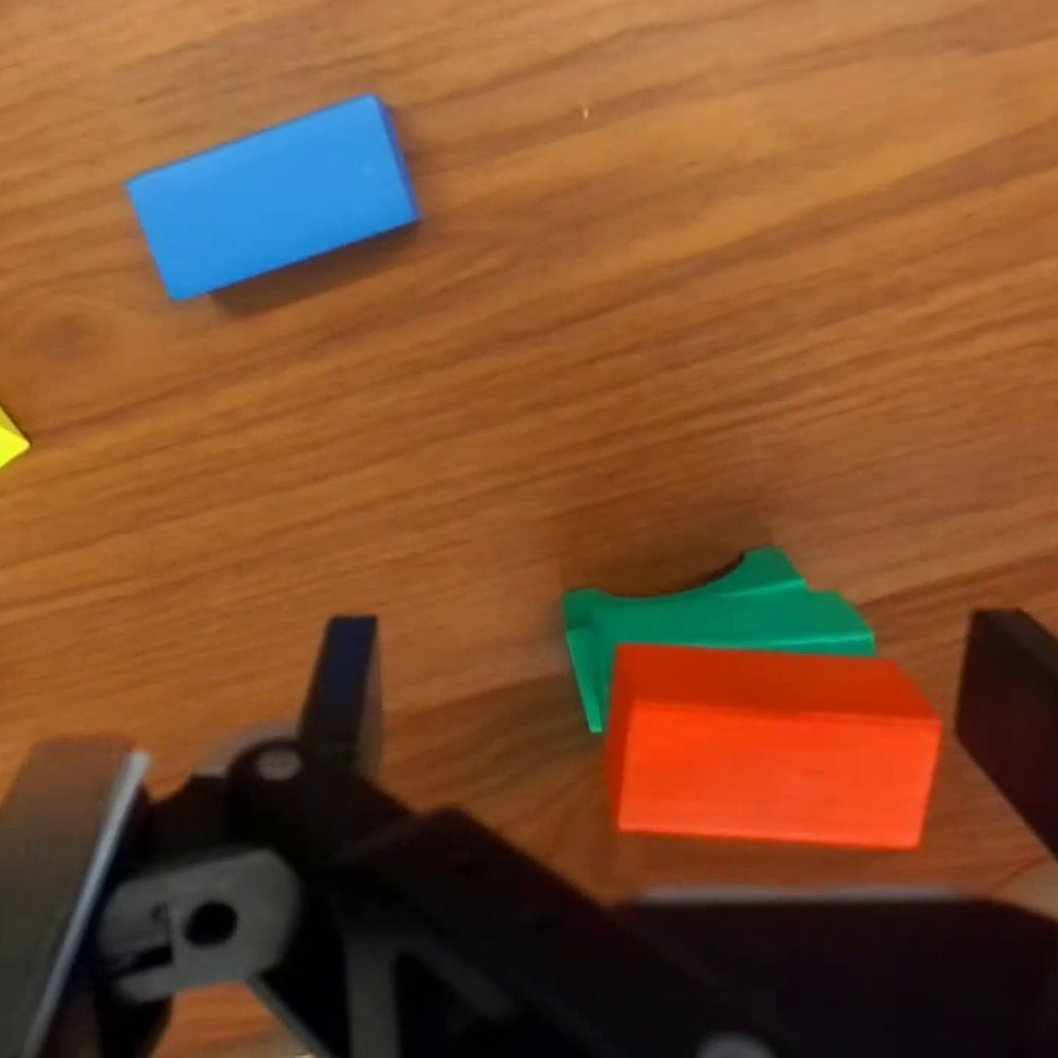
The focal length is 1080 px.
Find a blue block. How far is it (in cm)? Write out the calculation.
Location: (290, 193)
Opposite edges: (147, 241), (401, 155)
Apparent span = sqrt((401 - 147)**2 + (241 - 155)**2) = 268 px
Actual span ~ 6.2 cm
Distance = focal length * actual span / apparent span = 1080 * 6.2 / 268 = 25.0 cm
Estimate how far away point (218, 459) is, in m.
0.293
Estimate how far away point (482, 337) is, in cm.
28.2
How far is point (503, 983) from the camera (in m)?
0.078
